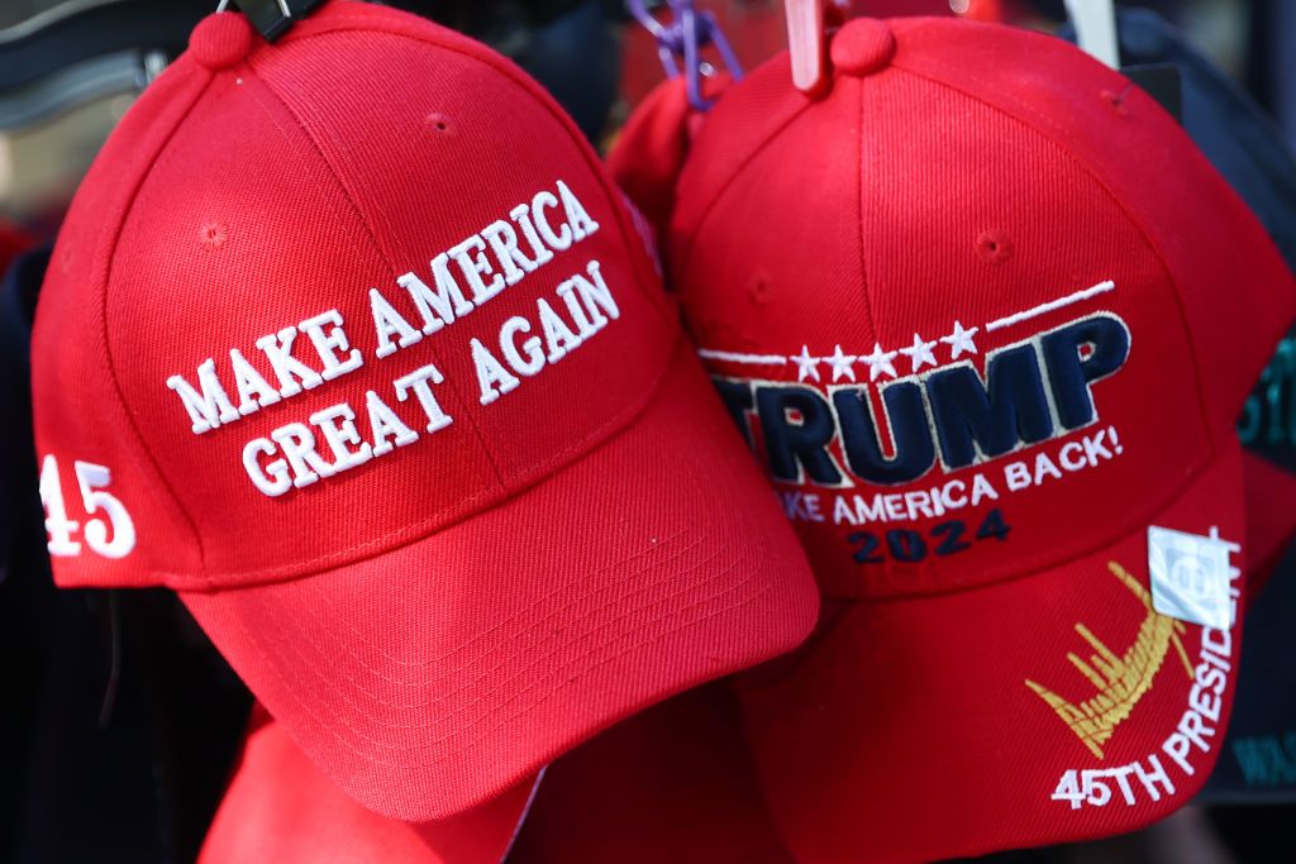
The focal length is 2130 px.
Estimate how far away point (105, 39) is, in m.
0.725
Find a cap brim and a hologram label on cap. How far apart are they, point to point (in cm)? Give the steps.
Cap brim: pixel (529, 616), depth ≈ 61.0 cm
Hologram label on cap: pixel (1191, 577), depth ≈ 67.4 cm
Gap across the image ≈ 20.6 cm
Depth gap = 67.4 − 61.0 = 6.4 cm
Total distance = √(gap across the image² + depth gap²) = √(20.6² + 6.4²) = 21.6 cm
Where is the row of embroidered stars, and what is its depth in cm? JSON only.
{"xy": [885, 358], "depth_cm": 63.1}
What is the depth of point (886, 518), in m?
0.654
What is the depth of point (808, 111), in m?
0.650
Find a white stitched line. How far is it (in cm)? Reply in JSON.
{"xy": [1051, 306], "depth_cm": 63.3}
